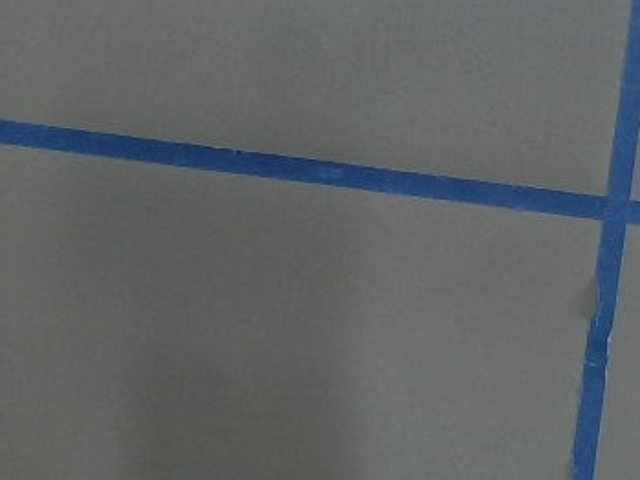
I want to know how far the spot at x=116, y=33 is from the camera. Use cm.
About 36.5 cm.
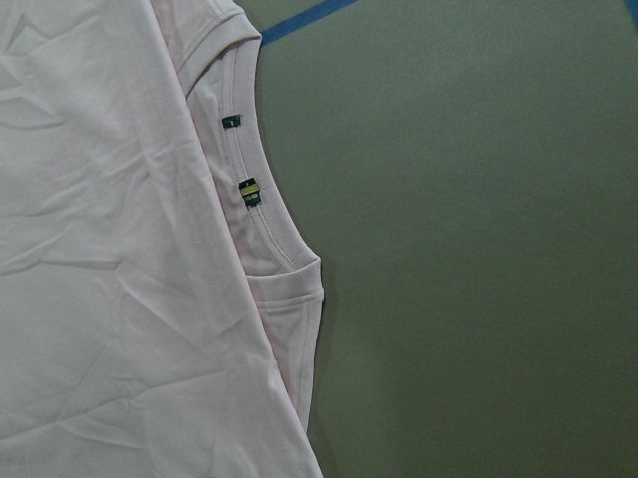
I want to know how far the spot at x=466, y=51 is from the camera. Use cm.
About 27.0 cm.
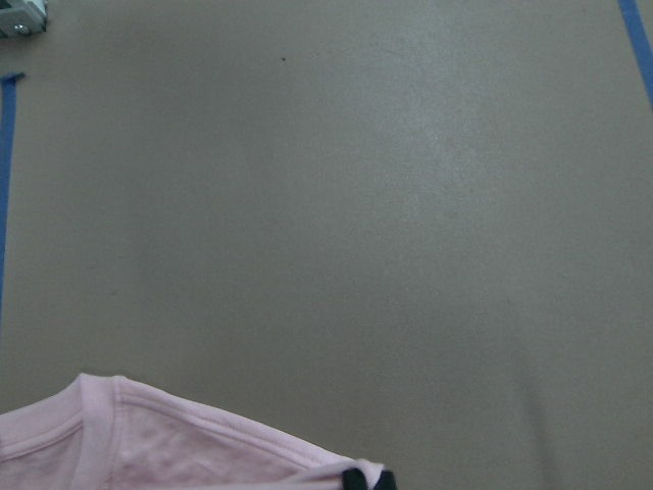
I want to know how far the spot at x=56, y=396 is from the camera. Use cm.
About 26.1 cm.
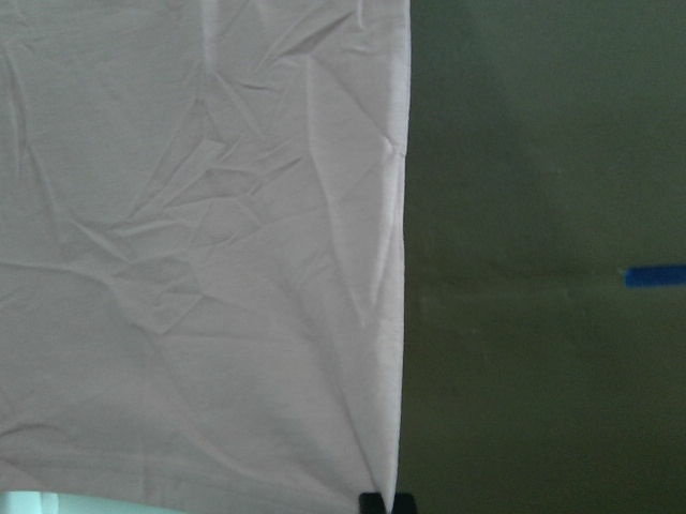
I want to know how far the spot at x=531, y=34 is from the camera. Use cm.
About 24.1 cm.
